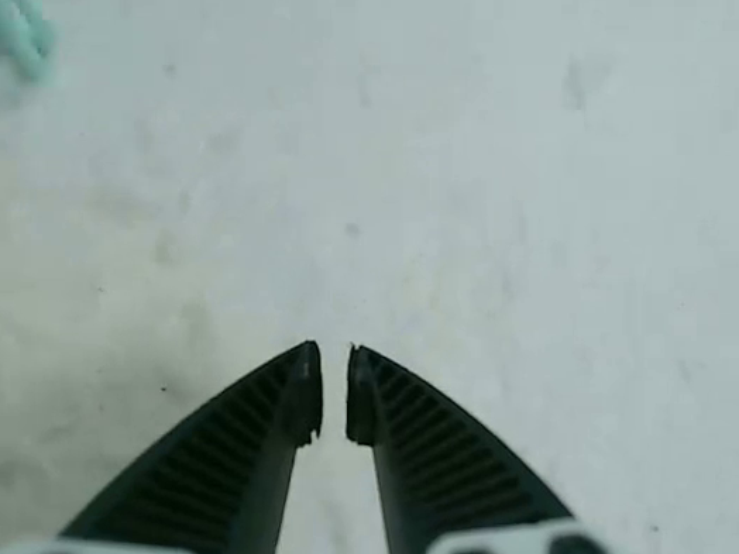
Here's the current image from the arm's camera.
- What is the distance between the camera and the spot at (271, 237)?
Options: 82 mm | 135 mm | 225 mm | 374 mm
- 225 mm
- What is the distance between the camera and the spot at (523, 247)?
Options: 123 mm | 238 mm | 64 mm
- 238 mm
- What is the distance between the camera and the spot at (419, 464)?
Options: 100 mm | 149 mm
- 100 mm
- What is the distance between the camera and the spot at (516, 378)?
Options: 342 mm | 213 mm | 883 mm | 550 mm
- 213 mm
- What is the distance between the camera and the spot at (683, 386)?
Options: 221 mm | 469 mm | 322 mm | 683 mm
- 221 mm
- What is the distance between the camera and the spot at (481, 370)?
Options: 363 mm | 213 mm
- 213 mm
